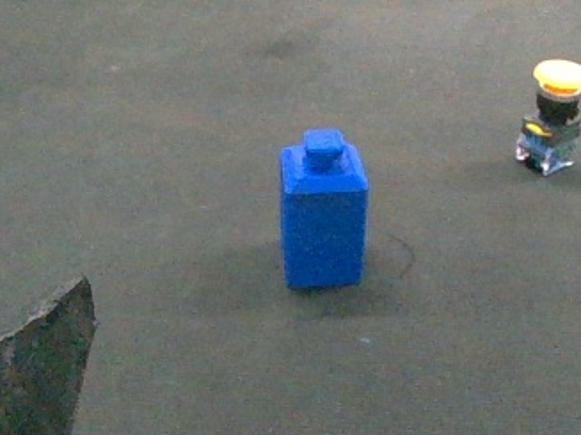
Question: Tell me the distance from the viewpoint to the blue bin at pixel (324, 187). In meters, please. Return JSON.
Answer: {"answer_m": 0.389}

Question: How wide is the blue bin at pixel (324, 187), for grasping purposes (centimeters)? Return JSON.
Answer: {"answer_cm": 4.7}

